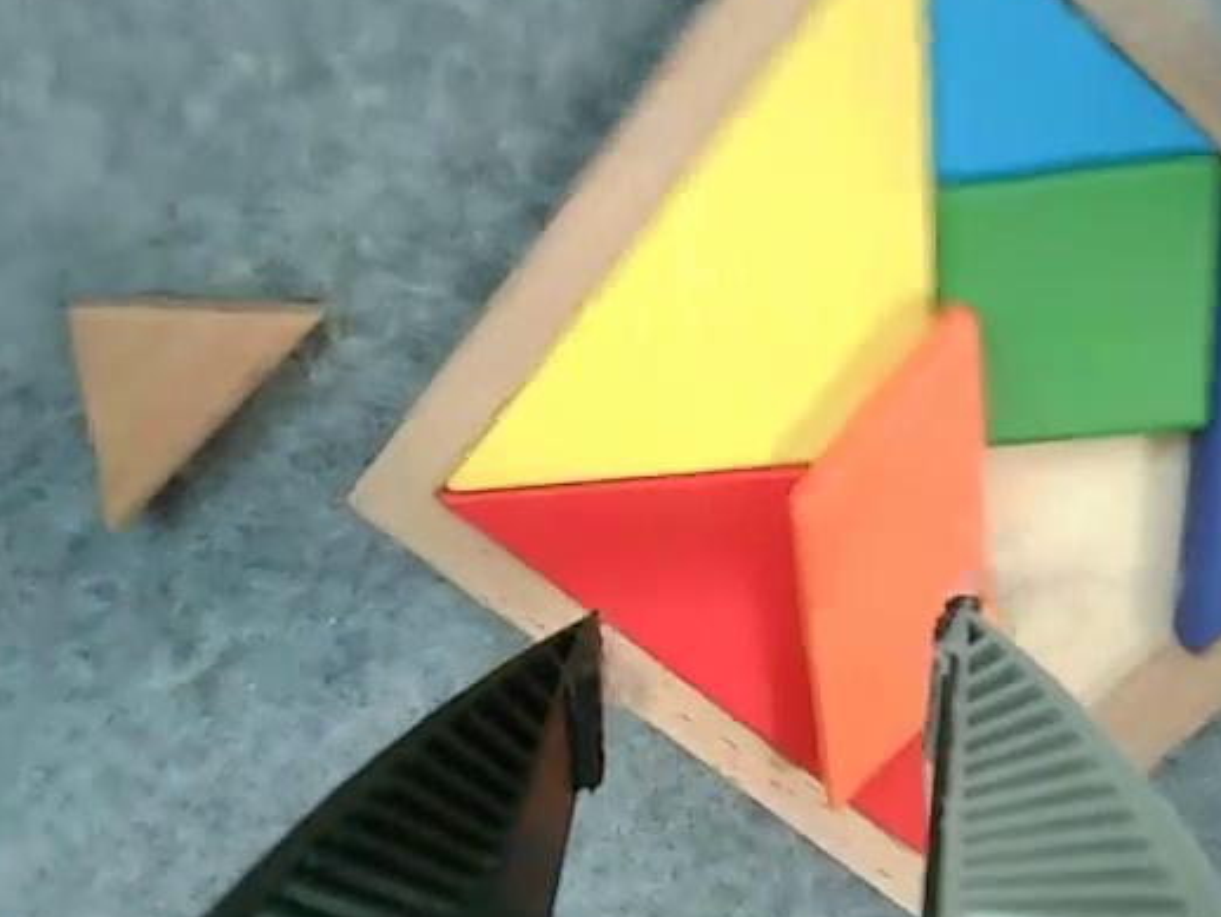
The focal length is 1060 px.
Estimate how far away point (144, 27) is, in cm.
13.8
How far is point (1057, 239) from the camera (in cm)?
13.4
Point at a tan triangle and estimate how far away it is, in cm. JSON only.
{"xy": [168, 366], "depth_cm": 14.7}
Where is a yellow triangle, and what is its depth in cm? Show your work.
Pixel: (769, 295)
Opposite edges: (670, 197), (892, 365)
Span in the image = √((892 - 670)² + (365 - 197)²) = 278 px
Physical span ≈ 3.6 cm
Distance = focal length × physical span / span in the image = 1060 × 3.6 / 278 = 13.7 cm
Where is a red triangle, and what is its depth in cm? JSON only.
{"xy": [682, 559], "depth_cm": 15.3}
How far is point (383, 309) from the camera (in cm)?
15.0
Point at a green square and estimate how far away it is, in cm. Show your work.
Pixel: (1085, 269)
Opposite edges: (1077, 172), (1098, 433)
Span in the image = √((1098 - 1077)² + (433 - 172)²) = 262 px
Physical span ≈ 3.4 cm
Distance = focal length × physical span / span in the image = 1060 × 3.4 / 262 = 13.8 cm
